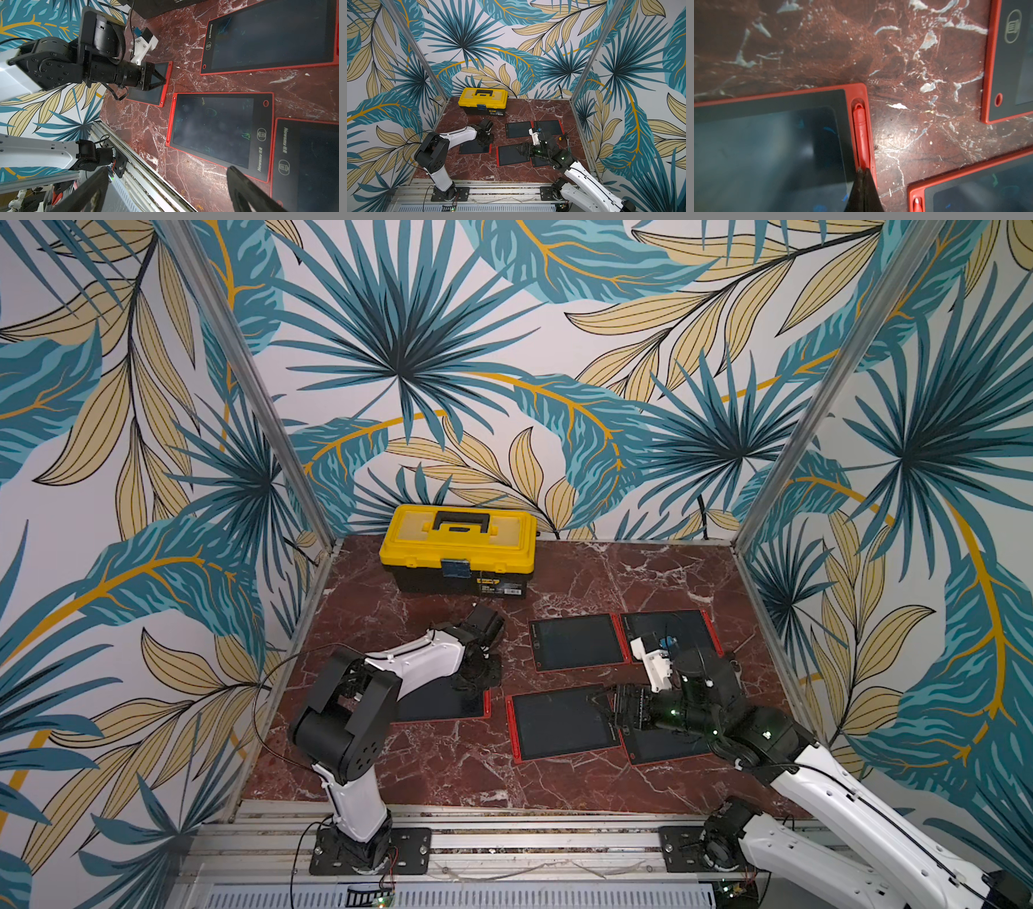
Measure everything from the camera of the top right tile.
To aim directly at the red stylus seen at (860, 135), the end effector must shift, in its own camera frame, up.
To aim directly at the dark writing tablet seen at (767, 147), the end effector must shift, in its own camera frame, up.
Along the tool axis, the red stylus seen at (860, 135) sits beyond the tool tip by 0.007 meters.
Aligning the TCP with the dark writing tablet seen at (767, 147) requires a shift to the left.
